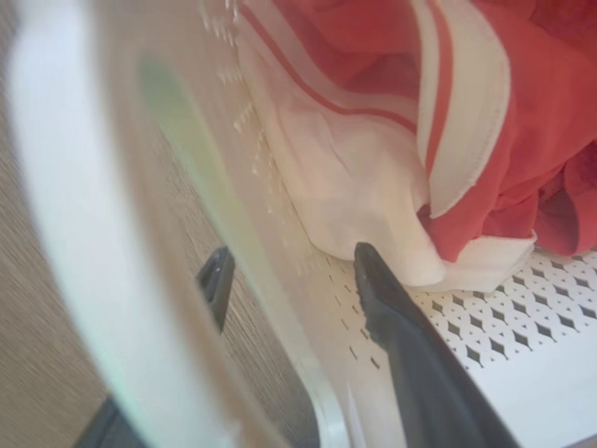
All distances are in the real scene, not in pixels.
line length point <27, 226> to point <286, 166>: 17.3cm
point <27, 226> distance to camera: 19.1cm
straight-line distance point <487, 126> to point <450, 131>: 1.1cm
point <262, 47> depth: 12.9cm
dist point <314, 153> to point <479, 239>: 8.9cm
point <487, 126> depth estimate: 8.6cm
